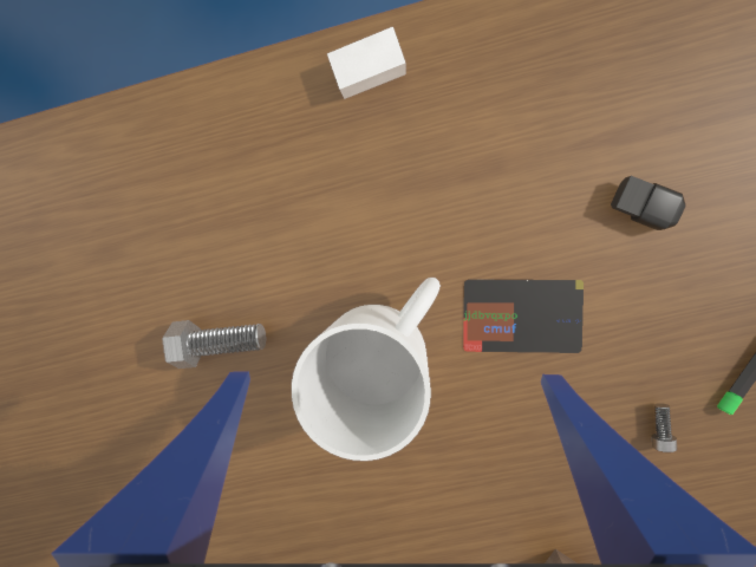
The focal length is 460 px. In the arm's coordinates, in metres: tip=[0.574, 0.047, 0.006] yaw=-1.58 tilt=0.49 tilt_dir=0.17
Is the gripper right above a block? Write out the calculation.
Block: pixel (367, 63)
Where the gripper would land: (403, 328)
Offset right in the picture ~ -0.029 m
Offset up in the picture ~ 0.175 m
Picture right, in the arm's axes = (cos(yaw), sin(yaw)) = (cos(-1.58), sin(-1.58)) = (-0.009, -1.000)
Picture up, in the arm's axes = (-sin(yaw), cos(yaw)) = (1.000, -0.009)
Move = offset right * picture right + offset up * picture up = -0.029 * (-0.009, -1.000) + 0.175 * (1.000, -0.009) = (0.175, 0.027) m
Goal = tip + move = (0.574, 0.047) + (0.175, 0.027) = (0.749, 0.074) m
Distance to move = sqrt(0.175**2 + 0.027**2) = 0.177 m
Lined up (within 0.02 m)? 0.177 >= 0.02, so no
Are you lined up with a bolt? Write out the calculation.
Bolt: pixel (196, 343)
Where the gripper would land: (403, 328)
Offset right in the picture ~ -0.152 m
Offset up in the picture ~ -0.023 m
Picture right, in the arm's axes = (cos(yaw), sin(yaw)) = (cos(-1.58), sin(-1.58)) = (-0.009, -1.000)
Picture up, in the arm's axes = (-sin(yaw), cos(yaw)) = (1.000, -0.009)
Move = offset right * picture right + offset up * picture up = -0.152 * (-0.009, -1.000) + (-0.023) * (1.000, -0.009) = (-0.022, 0.152) m
Goal = tip + move = (0.574, 0.047) + (-0.022, 0.152) = (0.552, 0.199) m
Distance to move = sqrt((-0.022)**2 + 0.152**2) = 0.154 m
Lined up (within 0.02 m)? 0.154 >= 0.02, so no
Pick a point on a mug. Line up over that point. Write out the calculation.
Mug: pixel (366, 379)
Where the gripper would land: (403, 328)
Offset right in the picture ~ -0.029 m
Offset up in the picture ~ -0.052 m
Picture right, in the arm's axes = (cos(yaw), sin(yaw)) = (cos(-1.58), sin(-1.58)) = (-0.009, -1.000)
Picture up, in the arm's axes = (-sin(yaw), cos(yaw)) = (1.000, -0.009)
Move = offset right * picture right + offset up * picture up = -0.029 * (-0.009, -1.000) + (-0.052) * (1.000, -0.009) = (-0.052, 0.029) m
Goal = tip + move = (0.574, 0.047) + (-0.052, 0.029) = (0.522, 0.076) m
Distance to move = sqrt((-0.052)**2 + 0.029**2) = 0.060 m
Lined up before moving (within 0.02 m)? 0.060 >= 0.02, so no
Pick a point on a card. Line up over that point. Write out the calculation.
Card: pixel (523, 315)
Where the gripper would land: (403, 328)
Offset right in the picture ~ 0.087 m
Offset up in the picture ~ -0.001 m
Picture right, in the arm's axes = (cos(yaw), sin(yaw)) = (cos(-1.58), sin(-1.58)) = (-0.009, -1.000)
Picture up, in the arm's axes = (-sin(yaw), cos(yaw)) = (1.000, -0.009)
Move = offset right * picture right + offset up * picture up = 0.087 * (-0.009, -1.000) + (-0.001) * (1.000, -0.009) = (-0.002, -0.087) m
Goal = tip + move = (0.574, 0.047) + (-0.002, -0.087) = (0.572, -0.040) m
Distance to move = sqrt((-0.002)**2 + (-0.087)**2) = 0.087 m
Lined up before moving (within 0.02 m)? 0.087 >= 0.02, so no
